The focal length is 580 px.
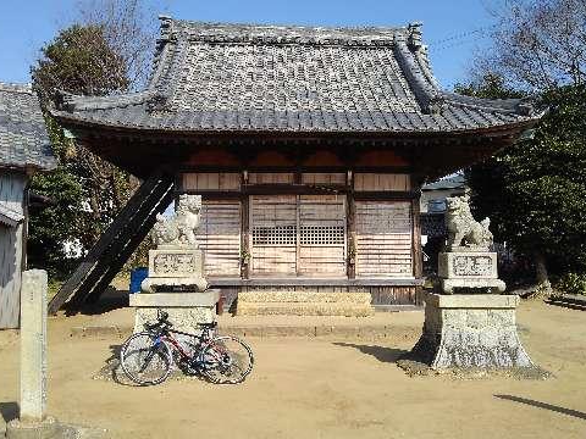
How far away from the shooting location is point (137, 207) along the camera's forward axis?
15.1 m

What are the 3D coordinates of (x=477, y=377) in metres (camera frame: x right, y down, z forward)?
(2.67, 2.28, 8.33)

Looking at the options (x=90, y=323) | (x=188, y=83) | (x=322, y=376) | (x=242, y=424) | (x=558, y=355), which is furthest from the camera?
(x=188, y=83)

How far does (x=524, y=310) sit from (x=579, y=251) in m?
4.19

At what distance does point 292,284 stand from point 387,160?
4058 mm

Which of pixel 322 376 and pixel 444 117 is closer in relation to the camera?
pixel 322 376

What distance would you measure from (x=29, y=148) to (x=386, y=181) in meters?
9.09

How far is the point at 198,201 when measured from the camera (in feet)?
29.4

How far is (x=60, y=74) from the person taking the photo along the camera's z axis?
95.6 ft

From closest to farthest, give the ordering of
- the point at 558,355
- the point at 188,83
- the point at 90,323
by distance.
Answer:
1. the point at 558,355
2. the point at 90,323
3. the point at 188,83

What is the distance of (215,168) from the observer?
48.5 feet

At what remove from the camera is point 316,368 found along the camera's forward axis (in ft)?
29.7

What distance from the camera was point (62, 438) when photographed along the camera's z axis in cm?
558

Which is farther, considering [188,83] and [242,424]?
[188,83]

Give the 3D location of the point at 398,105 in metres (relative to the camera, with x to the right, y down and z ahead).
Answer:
(2.83, -3.06, 15.51)

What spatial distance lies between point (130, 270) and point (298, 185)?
15609 millimetres

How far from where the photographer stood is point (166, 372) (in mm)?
7941

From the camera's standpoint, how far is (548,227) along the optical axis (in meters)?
19.6

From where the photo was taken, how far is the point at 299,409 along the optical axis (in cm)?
685

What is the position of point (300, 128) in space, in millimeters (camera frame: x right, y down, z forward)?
(181, -2072, 13202)

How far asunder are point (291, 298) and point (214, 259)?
220 cm

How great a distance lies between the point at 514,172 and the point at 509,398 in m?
14.2

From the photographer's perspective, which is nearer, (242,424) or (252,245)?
(242,424)
